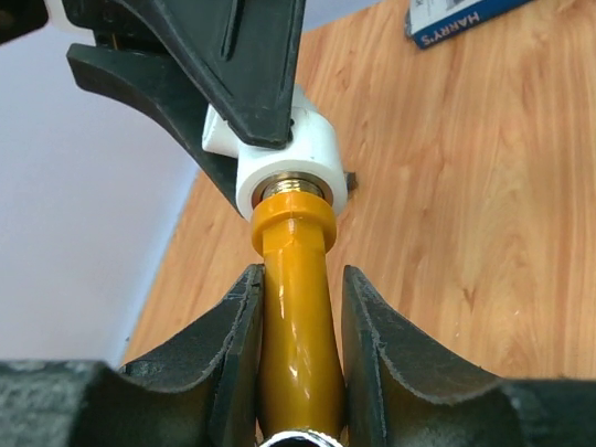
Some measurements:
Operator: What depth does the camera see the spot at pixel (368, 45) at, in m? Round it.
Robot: 0.72 m.
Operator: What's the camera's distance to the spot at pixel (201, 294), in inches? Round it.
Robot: 26 in.
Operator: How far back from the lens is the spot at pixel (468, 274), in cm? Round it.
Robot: 44 cm.
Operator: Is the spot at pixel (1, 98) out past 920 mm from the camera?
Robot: No.
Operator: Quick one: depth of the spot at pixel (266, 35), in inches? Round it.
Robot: 6 in.
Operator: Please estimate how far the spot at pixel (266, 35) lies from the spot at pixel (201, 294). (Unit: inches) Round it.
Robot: 21 in.
